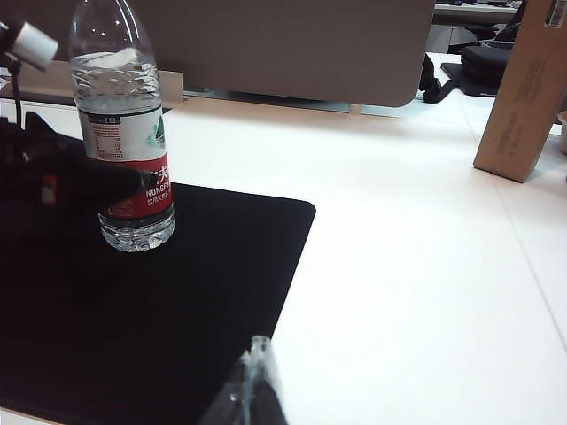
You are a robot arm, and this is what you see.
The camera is 22.4 cm above the work surface.
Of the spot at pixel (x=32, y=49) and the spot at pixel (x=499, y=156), the spot at pixel (x=32, y=49) is higher.
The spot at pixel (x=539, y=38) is 17.3 cm above the work surface.
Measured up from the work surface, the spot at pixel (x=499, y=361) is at 0.0 cm.
